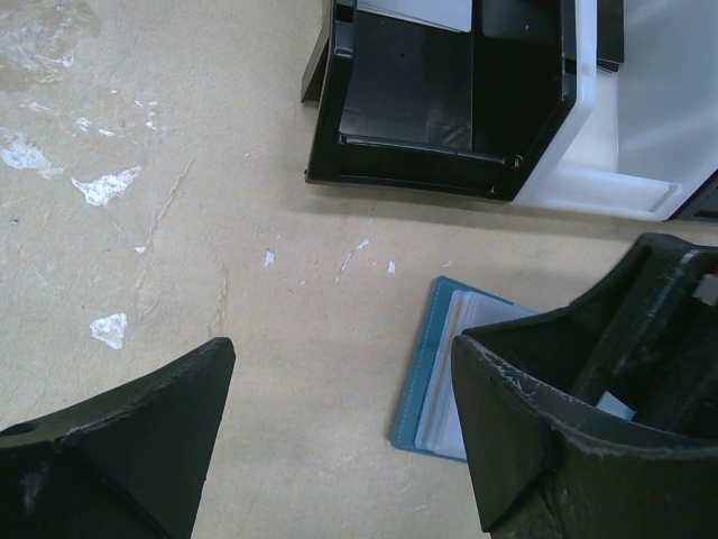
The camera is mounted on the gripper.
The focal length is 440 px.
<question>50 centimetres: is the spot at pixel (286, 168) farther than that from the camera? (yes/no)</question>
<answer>No</answer>
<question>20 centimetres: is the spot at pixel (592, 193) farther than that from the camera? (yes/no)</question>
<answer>Yes</answer>
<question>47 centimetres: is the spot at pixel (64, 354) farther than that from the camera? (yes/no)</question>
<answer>No</answer>
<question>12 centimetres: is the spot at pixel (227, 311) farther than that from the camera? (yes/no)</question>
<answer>Yes</answer>
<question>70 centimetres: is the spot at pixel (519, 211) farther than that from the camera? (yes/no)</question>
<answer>No</answer>
